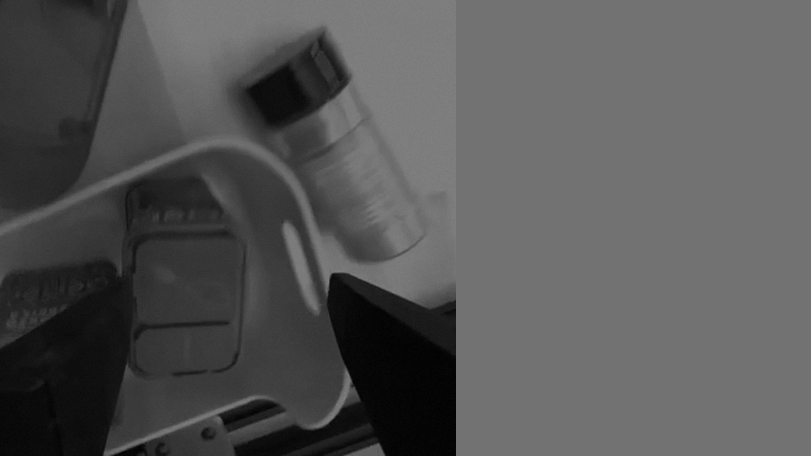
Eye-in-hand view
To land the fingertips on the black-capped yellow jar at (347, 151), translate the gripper 6.2 cm to the right, 2.3 cm up and 9.1 cm forward.
